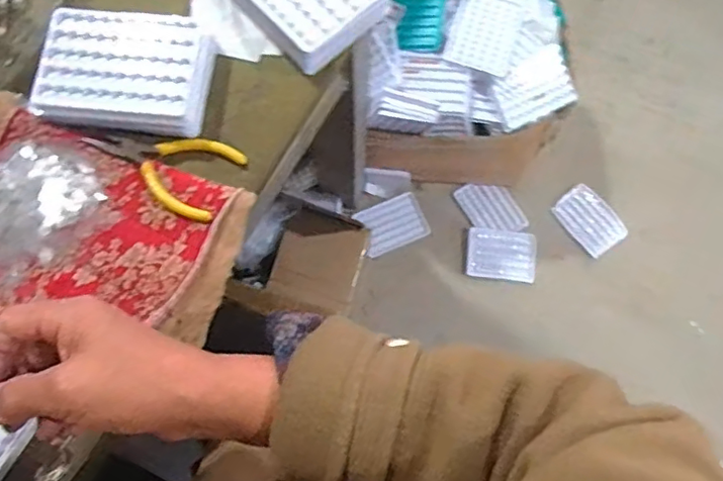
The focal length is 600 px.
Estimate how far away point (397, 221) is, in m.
1.172
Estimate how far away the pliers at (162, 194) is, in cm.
46.9
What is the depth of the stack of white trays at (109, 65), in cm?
48.0
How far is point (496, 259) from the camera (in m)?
1.165
